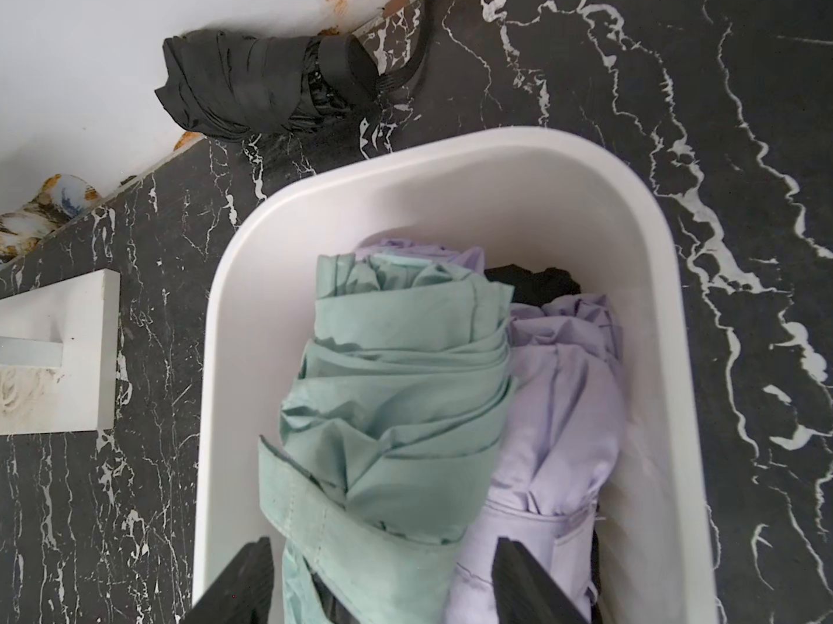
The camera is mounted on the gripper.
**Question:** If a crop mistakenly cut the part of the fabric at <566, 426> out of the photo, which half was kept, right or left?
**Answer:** left

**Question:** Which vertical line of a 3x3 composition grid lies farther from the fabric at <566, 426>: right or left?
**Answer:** left

